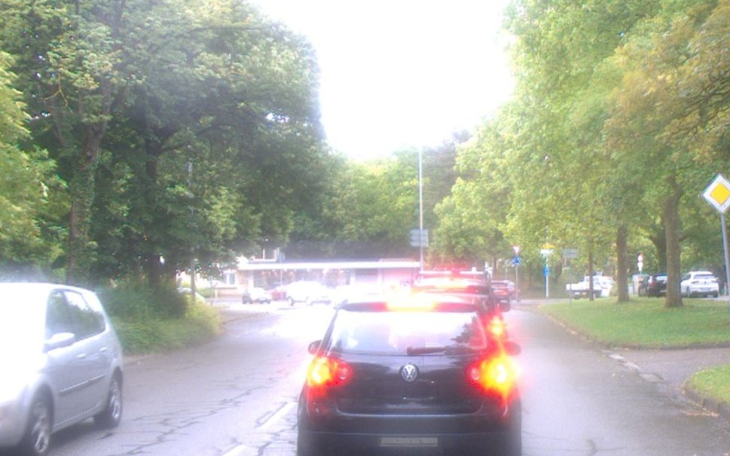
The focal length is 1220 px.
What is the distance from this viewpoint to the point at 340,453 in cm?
870

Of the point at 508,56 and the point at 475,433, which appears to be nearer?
the point at 475,433

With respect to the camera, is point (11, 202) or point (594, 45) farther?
point (594, 45)

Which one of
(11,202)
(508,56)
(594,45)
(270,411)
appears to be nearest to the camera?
(270,411)

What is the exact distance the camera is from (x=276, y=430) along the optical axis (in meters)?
13.5

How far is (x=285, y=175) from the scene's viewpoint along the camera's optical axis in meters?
41.8

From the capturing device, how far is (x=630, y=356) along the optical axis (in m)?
26.2

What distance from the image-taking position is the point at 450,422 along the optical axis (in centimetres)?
865

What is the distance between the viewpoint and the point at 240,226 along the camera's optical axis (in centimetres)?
6701

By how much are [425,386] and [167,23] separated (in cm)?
2100

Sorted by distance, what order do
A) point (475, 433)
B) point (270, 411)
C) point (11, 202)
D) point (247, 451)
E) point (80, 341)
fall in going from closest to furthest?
point (475, 433), point (247, 451), point (80, 341), point (270, 411), point (11, 202)

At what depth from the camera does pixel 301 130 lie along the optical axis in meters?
35.9

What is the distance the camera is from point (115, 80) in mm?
29953

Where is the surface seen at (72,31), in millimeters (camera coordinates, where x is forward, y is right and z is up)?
(30151, -6901, 4432)

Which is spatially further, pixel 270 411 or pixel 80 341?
pixel 270 411

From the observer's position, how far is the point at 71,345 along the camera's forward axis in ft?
41.3

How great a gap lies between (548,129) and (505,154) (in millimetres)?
5540

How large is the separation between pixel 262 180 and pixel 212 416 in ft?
70.0

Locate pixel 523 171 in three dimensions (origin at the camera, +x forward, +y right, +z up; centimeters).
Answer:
(4742, 617, 212)

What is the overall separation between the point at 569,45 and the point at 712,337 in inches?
348

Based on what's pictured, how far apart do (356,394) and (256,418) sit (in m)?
6.41

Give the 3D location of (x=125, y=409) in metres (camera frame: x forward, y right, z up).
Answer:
(14.48, -2.78, -2.03)

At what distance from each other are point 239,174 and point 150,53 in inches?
514
